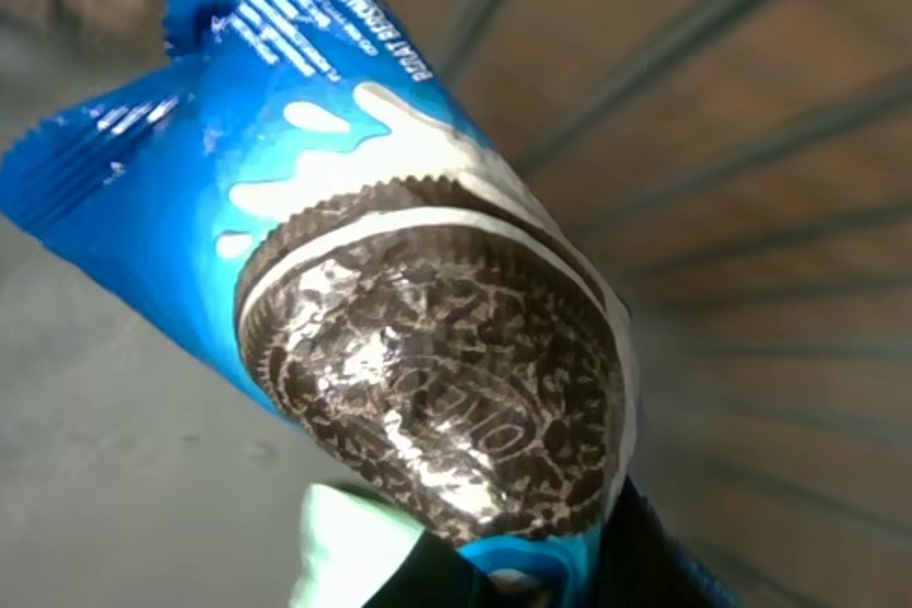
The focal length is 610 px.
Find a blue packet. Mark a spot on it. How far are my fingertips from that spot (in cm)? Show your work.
Where the fingertips would meet: pixel (527, 487), depth: about 9.5 cm
Blue packet: pixel (276, 191), depth: about 7.5 cm
Ahead = object depth - fingertip depth = 7.5 - 9.5 = -2.0 cm
Right of the fingertips: about -3.1 cm
Down from the fingertips: about -4.4 cm
Total distance = sqrt(ahead^2 + right^2 + down^2) = sqrt((-2.0)^2 + (-3.1)^2 + (-4.4)^2) = 5.7 cm
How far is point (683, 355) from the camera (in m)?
0.295
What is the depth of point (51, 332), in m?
0.210
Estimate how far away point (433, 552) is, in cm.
6.5
